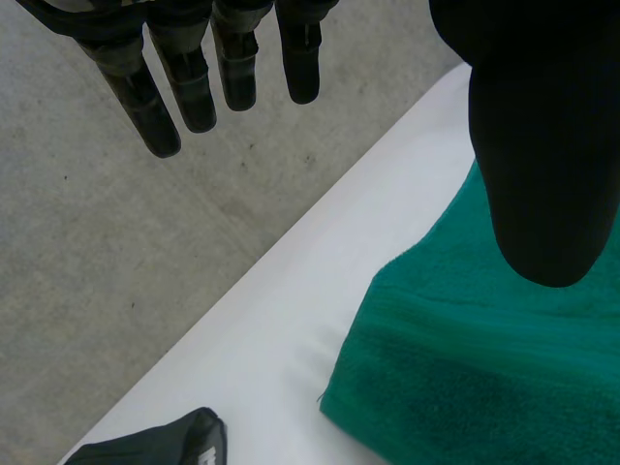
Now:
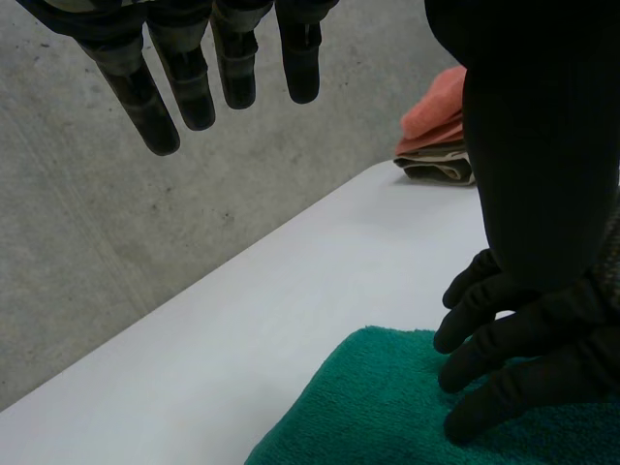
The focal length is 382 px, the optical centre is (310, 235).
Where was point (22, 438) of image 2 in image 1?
[190, 360]
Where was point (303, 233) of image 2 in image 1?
[383, 157]
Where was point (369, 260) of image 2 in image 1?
[451, 159]
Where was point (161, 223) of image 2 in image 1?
[252, 177]
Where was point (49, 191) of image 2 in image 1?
[158, 168]
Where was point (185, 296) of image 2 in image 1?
[287, 238]
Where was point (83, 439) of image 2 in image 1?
[232, 351]
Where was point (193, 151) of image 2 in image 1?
[264, 105]
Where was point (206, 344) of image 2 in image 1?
[313, 266]
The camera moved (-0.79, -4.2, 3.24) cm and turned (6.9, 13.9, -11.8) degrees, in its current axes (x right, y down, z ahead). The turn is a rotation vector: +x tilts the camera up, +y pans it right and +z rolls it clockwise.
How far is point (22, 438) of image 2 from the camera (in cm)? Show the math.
In image 1: (190, 360)
Lens distortion: small
Without the rotation = (190, 360) rotated by (-6.9, -13.9, 11.8) degrees = (35, 390)
Shift in y = 390 - 438 = -48 px
Pixels from centre = 390 - 235 = 155 px
Depth = (focal length * move down - pixels from centre * move ahead) / shift = (382 * (-4.2) - 155 * 3.24) / (-48) = (-1604.4 - 502.2) / (-48) = -2106.6 / (-48) = 43.9 cm
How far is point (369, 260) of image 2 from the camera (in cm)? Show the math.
In image 1: (451, 159)
Lens distortion: small
Without the rotation = (451, 159) rotated by (-6.9, -13.9, 11.8) degrees = (359, 228)
Shift in y = 228 - 260 = -32 px
Pixels from centre = 228 - 235 = -7 px
Depth = (focal length * move down - pixels from centre * move ahead) / shift = (382 * (-4.2) - (-7) * 3.24) / (-32) = (-1604.4 - (-22.68)) / (-32) = -1581.72 / (-32) = 49.4 cm
